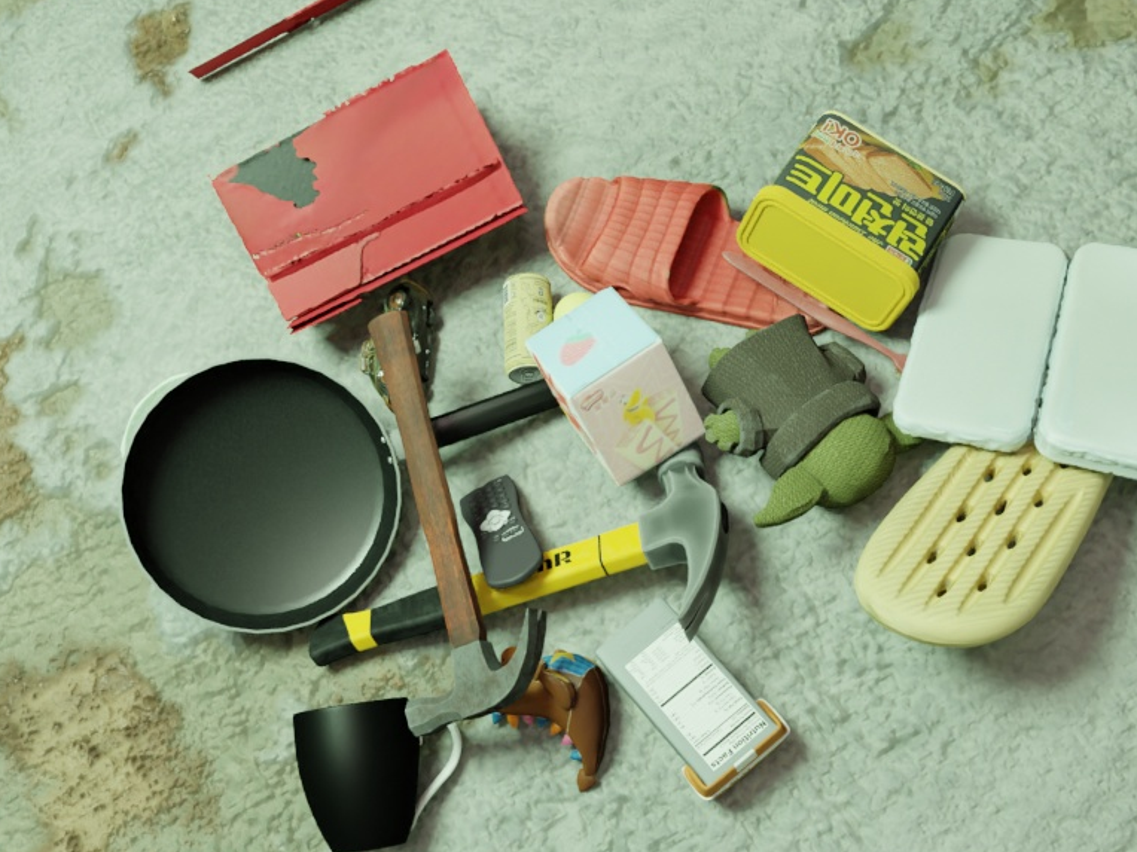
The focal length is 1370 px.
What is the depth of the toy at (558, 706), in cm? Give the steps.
Opposite edges: (502, 707), (598, 783)
Physical size ≈ 8.7 cm
Size in the image = √((598 - 502)² + (783 - 707)²) = 122 px
Distance = focal length · physical size / size in the image = 1370 · 8.7 / 122 = 97.7 cm
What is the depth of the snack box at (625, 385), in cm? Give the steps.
Opposite edges: (568, 311), (664, 462)
Physical size ≈ 12.9 cm
Size in the image = √((664 - 568)² + (462 - 311)²) = 179 px
Distance = focal length · physical size / size in the image = 1370 · 12.9 / 179 = 98.7 cm
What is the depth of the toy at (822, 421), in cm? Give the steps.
Opposite edges: (754, 331), (851, 505)
Physical size ≈ 14.1 cm
Size in the image = √((851 - 754)² + (505 - 331)²) = 199 px
Distance = focal length · physical size / size in the image = 1370 · 14.1 / 199 = 97.1 cm
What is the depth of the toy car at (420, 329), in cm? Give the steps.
Opposite edges: (399, 281), (386, 403)
Physical size ≈ 9.8 cm
Size in the image = √((399 - 386)² + (403 - 281)²) = 123 px
Distance = focal length · physical size / size in the image = 1370 · 9.8 / 123 = 109.2 cm
